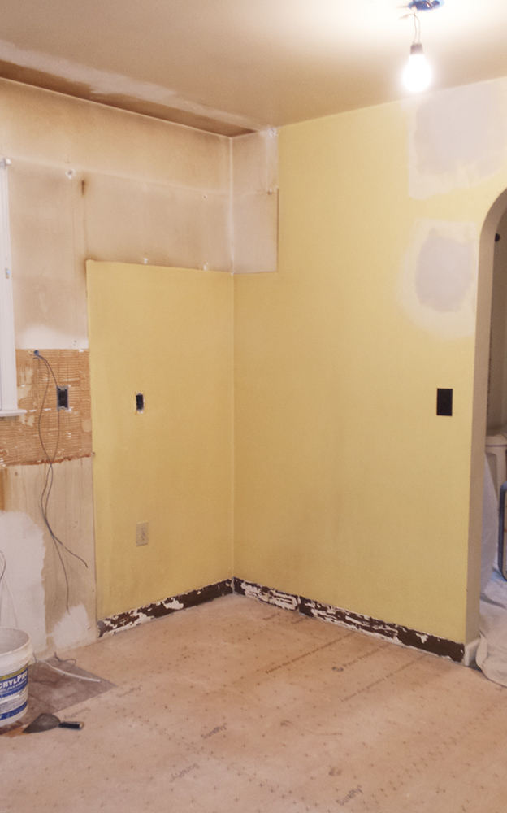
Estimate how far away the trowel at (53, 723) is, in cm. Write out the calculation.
Edges: (23, 729), (84, 725)
Physical span: about 23.0 cm
Apparent span = sqrt((84 - 23)^2 + (729 - 725)^2) = 61 px
Focal length: about 710 px
Distance = focal length * physical span / apparent span = 710 * 23.0 / 61 = 267.7 cm
